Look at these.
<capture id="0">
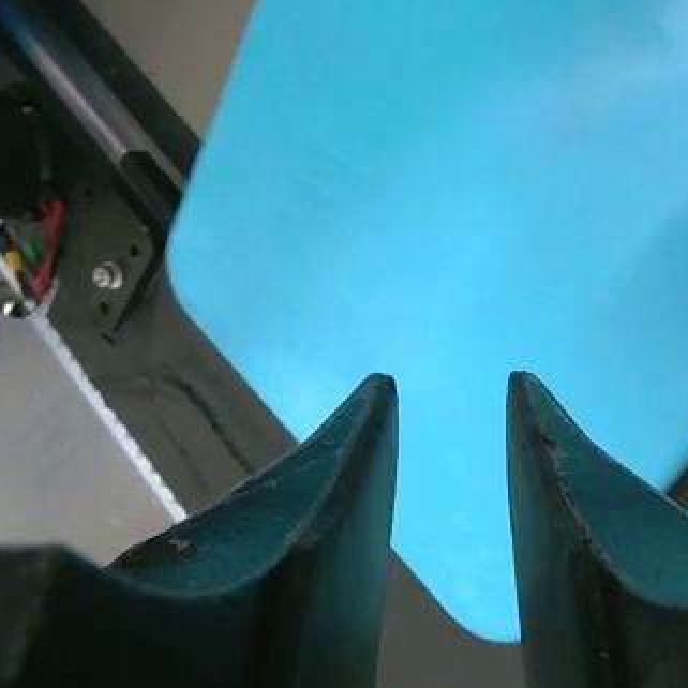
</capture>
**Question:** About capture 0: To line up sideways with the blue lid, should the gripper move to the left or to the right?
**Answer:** Right.

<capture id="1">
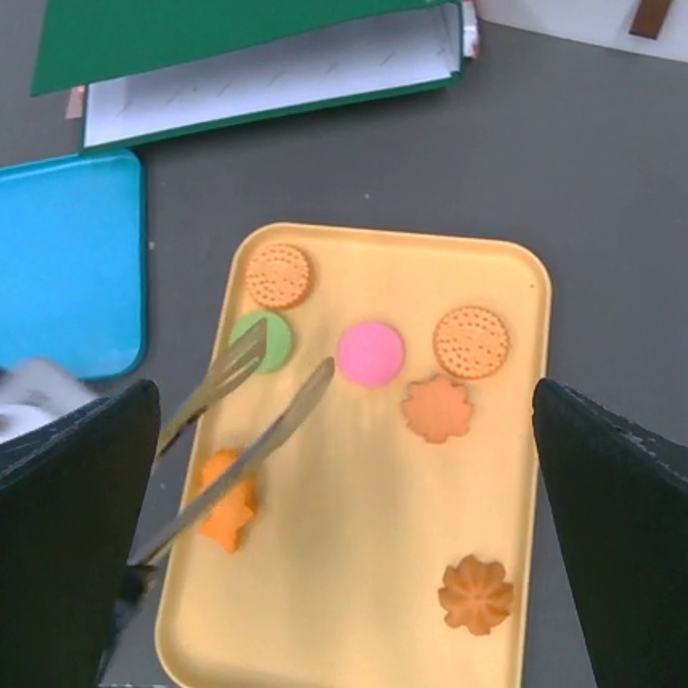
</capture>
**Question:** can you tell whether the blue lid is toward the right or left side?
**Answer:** Left.

